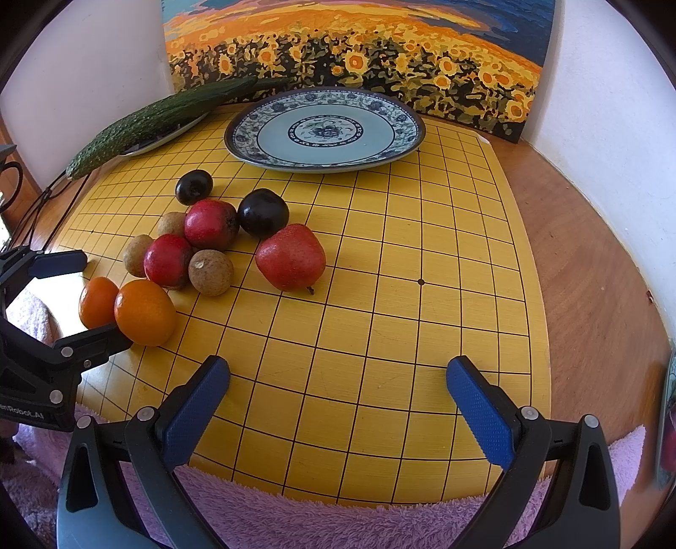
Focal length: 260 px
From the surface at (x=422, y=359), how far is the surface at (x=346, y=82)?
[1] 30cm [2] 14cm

1

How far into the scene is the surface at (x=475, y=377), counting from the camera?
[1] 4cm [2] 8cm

2

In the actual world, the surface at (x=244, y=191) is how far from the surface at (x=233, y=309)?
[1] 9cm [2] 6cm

1

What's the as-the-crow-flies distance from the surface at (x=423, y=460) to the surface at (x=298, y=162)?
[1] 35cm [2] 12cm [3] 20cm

3

